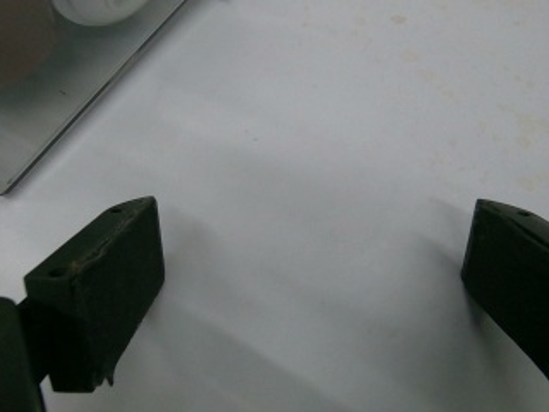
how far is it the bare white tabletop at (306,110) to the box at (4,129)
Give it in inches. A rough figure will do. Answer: approx. 5 in
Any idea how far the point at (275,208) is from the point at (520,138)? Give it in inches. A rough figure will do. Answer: approx. 4 in
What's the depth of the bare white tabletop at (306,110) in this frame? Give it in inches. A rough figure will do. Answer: approx. 7 in
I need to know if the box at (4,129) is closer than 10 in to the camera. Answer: yes
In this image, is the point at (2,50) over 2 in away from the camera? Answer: yes
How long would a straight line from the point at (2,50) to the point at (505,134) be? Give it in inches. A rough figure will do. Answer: approx. 8 in
